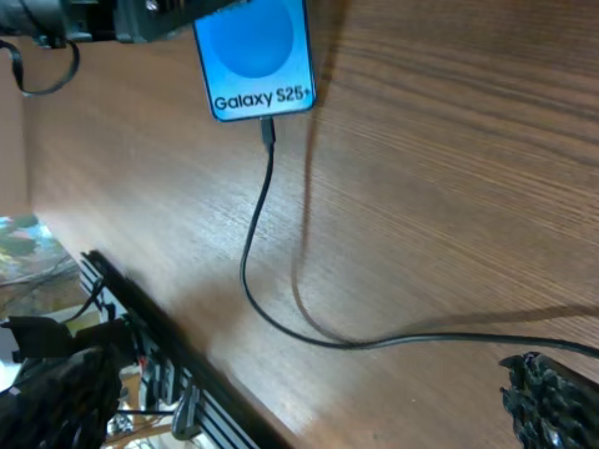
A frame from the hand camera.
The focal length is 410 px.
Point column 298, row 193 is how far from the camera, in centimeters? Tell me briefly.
Approximately 32.3 centimeters.
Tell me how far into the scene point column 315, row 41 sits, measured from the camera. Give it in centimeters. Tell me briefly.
I'd estimate 29.1 centimeters.
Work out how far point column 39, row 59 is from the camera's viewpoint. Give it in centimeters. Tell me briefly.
That's 71.7 centimeters.
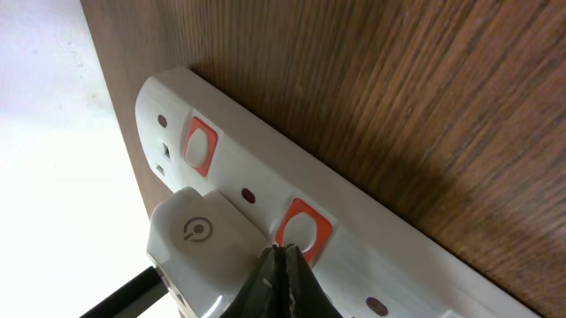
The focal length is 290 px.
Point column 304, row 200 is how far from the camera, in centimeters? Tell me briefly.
Approximately 9.4 centimeters.
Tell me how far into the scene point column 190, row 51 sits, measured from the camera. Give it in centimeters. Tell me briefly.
I'd estimate 12.9 centimeters.
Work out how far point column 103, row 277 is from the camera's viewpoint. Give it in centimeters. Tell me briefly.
That's 37.2 centimeters.
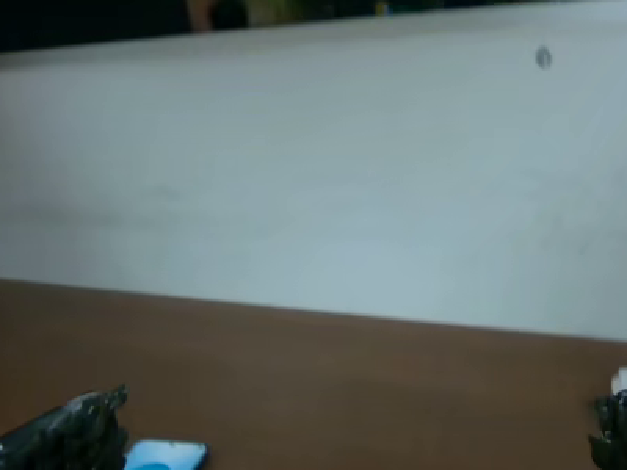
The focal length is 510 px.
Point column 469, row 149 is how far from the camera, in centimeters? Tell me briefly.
Approximately 58.4 centimeters.
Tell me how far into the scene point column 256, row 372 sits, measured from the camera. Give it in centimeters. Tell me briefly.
I'd estimate 60.2 centimeters.
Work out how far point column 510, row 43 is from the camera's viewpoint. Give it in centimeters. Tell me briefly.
That's 53.3 centimeters.
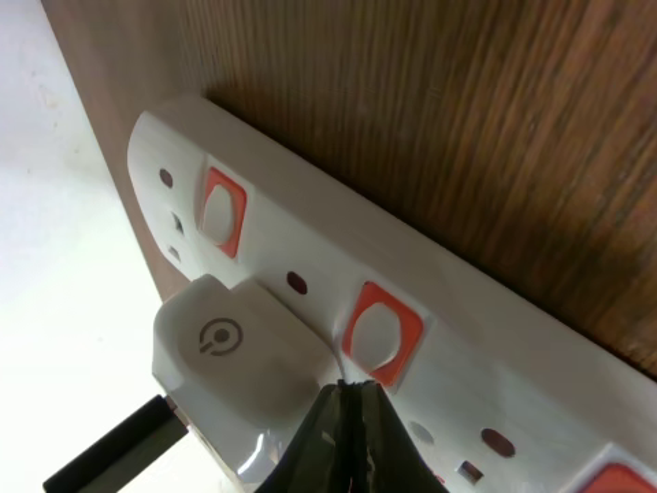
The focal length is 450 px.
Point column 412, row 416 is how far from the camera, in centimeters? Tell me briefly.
Approximately 9.9 centimeters.
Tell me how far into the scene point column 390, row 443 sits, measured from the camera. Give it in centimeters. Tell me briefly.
I'd estimate 6.6 centimeters.
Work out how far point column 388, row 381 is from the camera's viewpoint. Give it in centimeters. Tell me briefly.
That's 9.9 centimeters.
